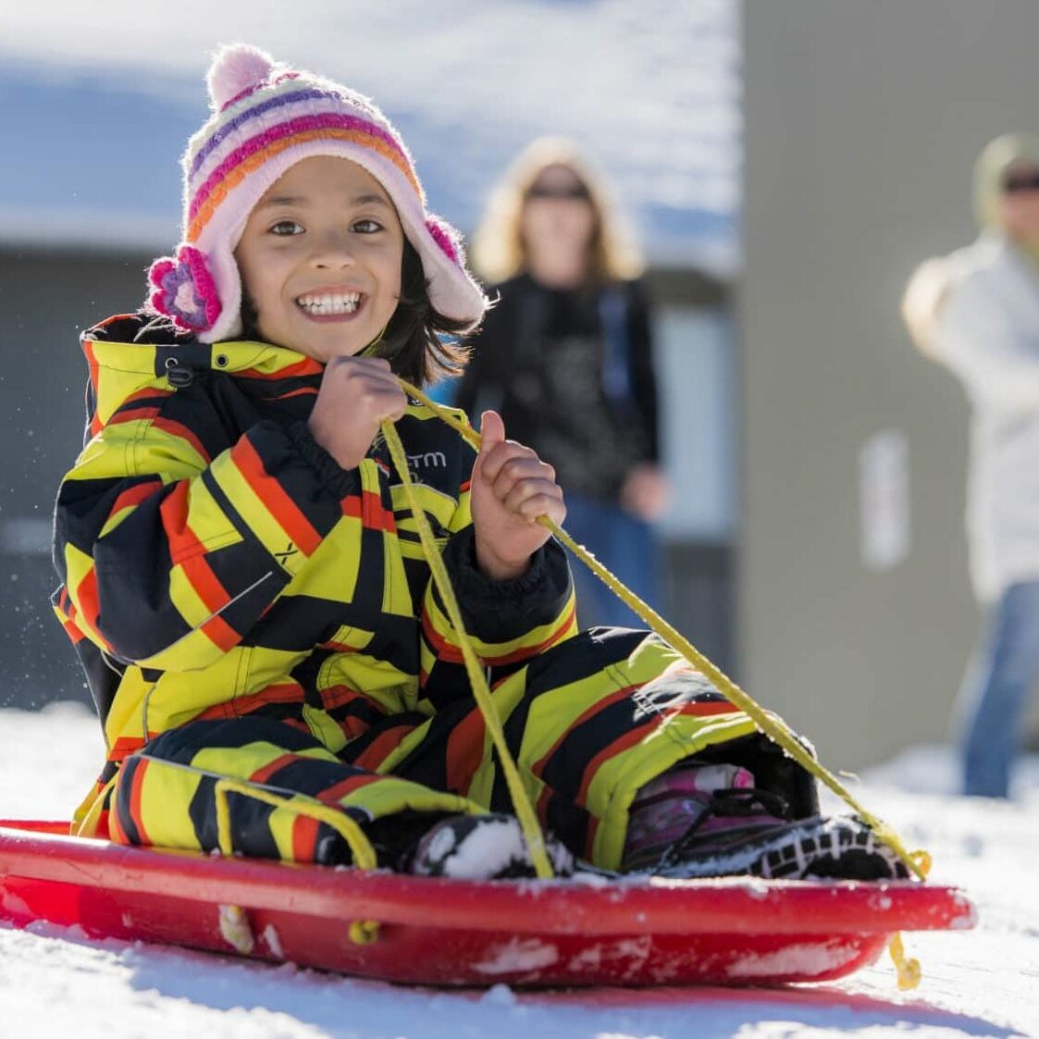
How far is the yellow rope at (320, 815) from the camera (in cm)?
249.6
